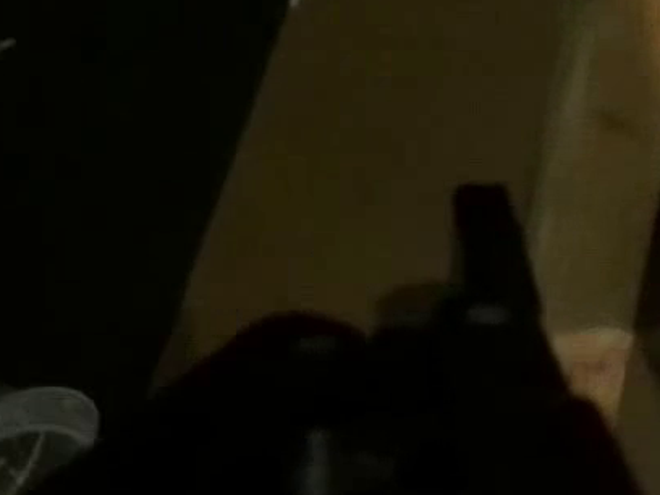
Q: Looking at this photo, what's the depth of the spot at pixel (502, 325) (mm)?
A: That's 127 millimetres.
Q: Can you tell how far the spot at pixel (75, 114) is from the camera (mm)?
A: Depth: 547 millimetres.
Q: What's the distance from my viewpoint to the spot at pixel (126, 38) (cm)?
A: About 53.7 centimetres from the camera.
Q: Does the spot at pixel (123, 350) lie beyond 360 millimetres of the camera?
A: Yes.
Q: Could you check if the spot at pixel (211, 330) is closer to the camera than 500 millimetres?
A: No.
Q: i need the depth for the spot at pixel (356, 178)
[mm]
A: About 649 millimetres.
